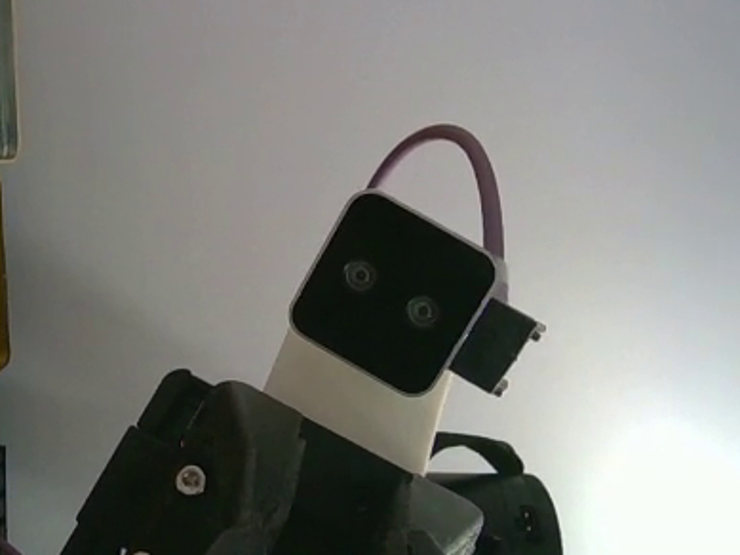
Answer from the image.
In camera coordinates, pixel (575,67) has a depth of 0.767 metres.
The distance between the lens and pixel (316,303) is 0.193 metres.
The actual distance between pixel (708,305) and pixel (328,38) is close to 0.477 metres.
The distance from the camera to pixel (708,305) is 0.795 metres.
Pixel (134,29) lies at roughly 0.725 metres from the camera.
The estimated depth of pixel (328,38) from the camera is 0.745 metres.
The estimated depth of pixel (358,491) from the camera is 0.176 metres.
